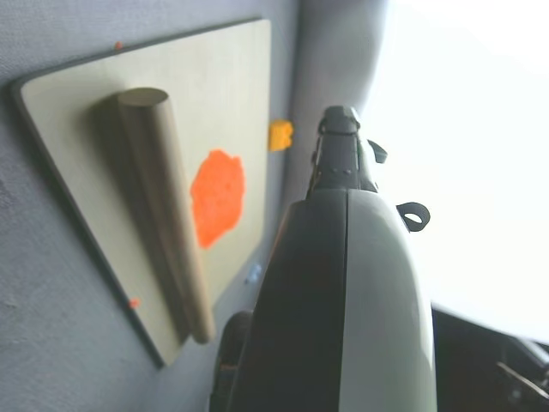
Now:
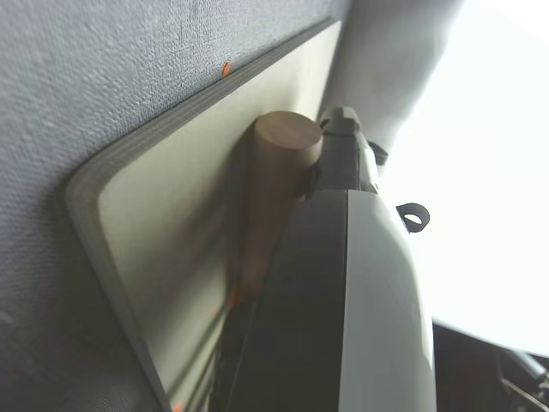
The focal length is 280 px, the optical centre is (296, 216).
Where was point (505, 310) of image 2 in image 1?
[505, 295]
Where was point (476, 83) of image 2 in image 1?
[419, 62]
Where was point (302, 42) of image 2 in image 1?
[208, 34]
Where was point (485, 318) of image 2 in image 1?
[487, 304]
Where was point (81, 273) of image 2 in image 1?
[28, 137]
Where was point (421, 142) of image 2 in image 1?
[383, 122]
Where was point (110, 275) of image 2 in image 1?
[41, 139]
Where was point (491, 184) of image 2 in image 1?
[458, 158]
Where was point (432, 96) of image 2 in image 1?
[383, 78]
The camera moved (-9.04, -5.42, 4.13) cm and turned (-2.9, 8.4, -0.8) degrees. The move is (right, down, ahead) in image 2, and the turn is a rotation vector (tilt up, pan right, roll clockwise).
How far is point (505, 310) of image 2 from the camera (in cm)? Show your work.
Match in image 1: (505, 295)
Lens distortion: too large to triangulate
Depth ≈ 50.7 cm
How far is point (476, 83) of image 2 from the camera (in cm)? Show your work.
Match in image 1: (419, 62)
Lens distortion: small
Corrected for the turn = (419, 62) rotated by (2.9, -8.4, 0.8) degrees = (378, 53)
Disparity in x = 378 - 476 = -98 px
Pixels from centre = 378 - 296 = 82 px
Depth = (focal length · move right - pixels from centre · move ahead) / disparity = (280 · (-9.04) - 82 · 4.13) / (-98) = (-2531.2 - 338.66) / (-98) = -2869.86 / (-98) = 29.3 cm
